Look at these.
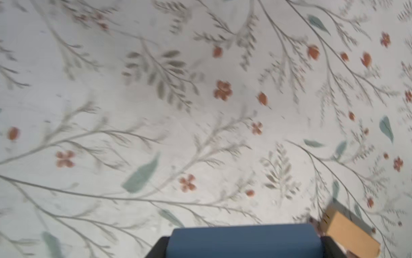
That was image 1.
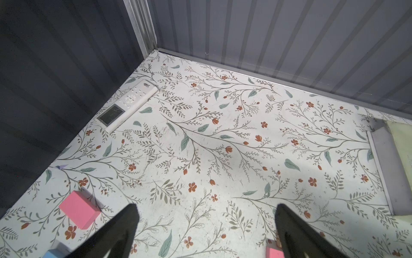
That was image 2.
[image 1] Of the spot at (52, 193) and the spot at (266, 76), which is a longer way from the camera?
the spot at (266, 76)

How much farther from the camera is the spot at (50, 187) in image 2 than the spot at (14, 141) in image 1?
98 mm

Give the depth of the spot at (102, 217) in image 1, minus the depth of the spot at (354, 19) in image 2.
-114 mm

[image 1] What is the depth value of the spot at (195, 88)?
approx. 194 mm

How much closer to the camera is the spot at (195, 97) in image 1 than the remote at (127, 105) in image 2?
152 mm

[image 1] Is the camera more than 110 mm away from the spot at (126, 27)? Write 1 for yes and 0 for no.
1

